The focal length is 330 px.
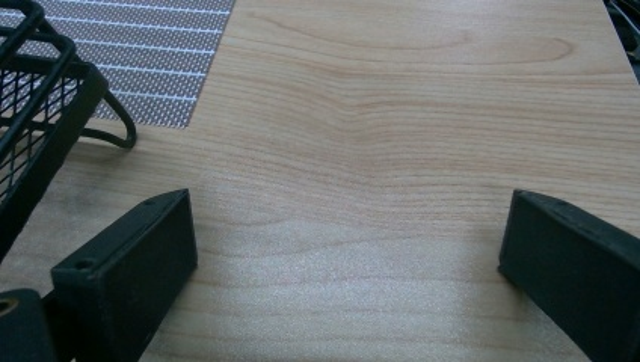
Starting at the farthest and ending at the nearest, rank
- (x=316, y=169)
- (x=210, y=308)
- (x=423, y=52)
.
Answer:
(x=423, y=52), (x=316, y=169), (x=210, y=308)

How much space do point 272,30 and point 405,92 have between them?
64mm

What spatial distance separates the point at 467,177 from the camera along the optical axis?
0.11 metres

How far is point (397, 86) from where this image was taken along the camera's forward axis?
0.13 m

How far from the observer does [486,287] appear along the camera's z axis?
0.09 meters

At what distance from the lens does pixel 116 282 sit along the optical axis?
57 millimetres

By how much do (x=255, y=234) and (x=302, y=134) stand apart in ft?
0.13

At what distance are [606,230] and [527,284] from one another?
0.84 inches

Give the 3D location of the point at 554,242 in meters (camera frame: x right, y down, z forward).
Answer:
(0.048, 0.013, 0.067)

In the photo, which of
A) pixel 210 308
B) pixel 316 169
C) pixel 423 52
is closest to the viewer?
pixel 210 308

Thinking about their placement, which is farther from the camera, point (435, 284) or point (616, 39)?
point (616, 39)

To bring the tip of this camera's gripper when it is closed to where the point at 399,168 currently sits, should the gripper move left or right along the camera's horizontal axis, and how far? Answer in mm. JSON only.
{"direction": "right", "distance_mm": 18}

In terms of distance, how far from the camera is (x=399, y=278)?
95mm

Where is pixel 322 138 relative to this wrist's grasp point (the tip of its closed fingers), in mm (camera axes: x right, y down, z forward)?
(-8, -22, 5)

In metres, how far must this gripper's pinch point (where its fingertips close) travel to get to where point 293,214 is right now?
0.02

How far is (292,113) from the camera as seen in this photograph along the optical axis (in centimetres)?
12.2

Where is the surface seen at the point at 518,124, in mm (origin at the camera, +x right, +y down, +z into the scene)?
(74, -21, 120)

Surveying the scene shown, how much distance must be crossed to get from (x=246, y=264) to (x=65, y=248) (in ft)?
0.18

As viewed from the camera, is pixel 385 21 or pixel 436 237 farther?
pixel 385 21

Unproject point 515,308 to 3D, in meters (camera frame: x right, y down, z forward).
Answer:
(0.055, 0.036, 0.092)

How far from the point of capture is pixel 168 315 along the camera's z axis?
90 millimetres

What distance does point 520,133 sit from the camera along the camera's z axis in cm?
11.9

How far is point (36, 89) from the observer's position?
0.07 metres

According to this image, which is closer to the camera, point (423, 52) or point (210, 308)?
point (210, 308)

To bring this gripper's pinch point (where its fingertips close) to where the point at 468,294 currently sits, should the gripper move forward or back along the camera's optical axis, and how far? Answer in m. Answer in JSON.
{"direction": "back", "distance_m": 0.019}

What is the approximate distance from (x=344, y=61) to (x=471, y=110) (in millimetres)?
53

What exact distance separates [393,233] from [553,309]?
0.04m
